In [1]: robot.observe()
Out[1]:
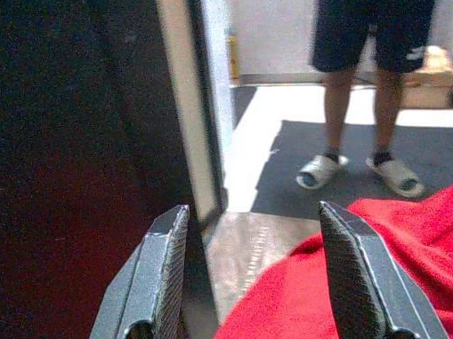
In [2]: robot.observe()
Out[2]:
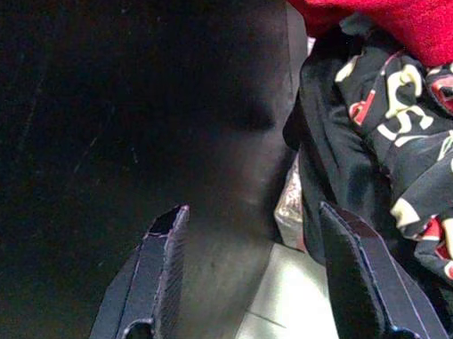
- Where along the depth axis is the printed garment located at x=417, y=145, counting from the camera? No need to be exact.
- 0.20m.
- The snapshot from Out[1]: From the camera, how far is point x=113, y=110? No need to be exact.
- 0.27m.
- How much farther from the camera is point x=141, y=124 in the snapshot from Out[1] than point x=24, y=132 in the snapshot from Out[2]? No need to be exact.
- 0.19m.
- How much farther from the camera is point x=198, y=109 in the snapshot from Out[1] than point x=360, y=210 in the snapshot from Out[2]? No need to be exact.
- 0.80m.
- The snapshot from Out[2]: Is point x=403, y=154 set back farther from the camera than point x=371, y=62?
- No.
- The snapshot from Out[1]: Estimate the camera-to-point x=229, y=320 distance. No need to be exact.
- 0.35m.
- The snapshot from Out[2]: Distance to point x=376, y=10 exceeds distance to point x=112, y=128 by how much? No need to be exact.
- 0.05m.
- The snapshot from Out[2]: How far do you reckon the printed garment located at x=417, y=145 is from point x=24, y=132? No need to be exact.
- 0.19m.
